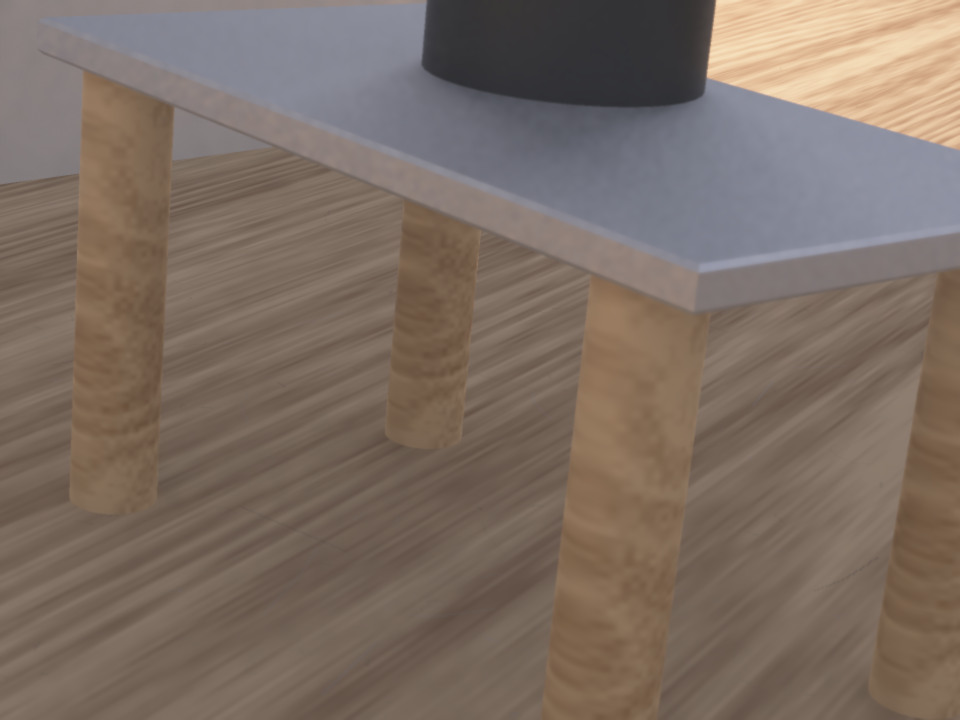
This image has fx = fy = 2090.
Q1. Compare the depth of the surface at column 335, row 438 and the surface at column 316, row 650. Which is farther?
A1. The surface at column 335, row 438.

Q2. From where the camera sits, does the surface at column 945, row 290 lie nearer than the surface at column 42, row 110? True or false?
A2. True.

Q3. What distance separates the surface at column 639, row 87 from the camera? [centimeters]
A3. 41.6 centimetres.

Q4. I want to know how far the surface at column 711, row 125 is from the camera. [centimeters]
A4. 40.7 centimetres.

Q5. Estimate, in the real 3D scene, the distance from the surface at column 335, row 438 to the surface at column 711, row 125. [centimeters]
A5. 15.9 centimetres.

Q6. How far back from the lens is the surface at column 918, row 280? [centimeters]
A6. 72.1 centimetres.

